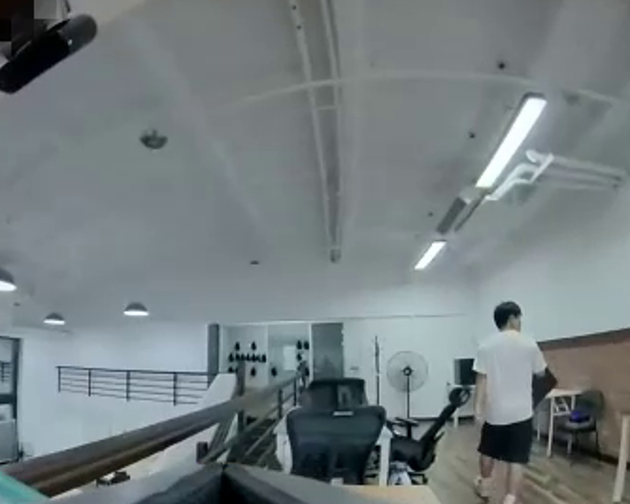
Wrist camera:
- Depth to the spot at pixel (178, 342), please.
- Maybe 533.5 centimetres.
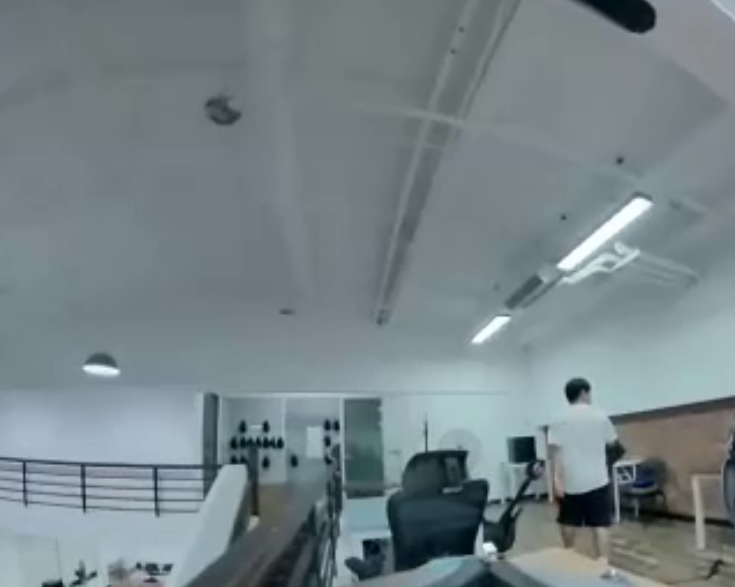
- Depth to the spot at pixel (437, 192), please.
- Maybe 303.9 centimetres.
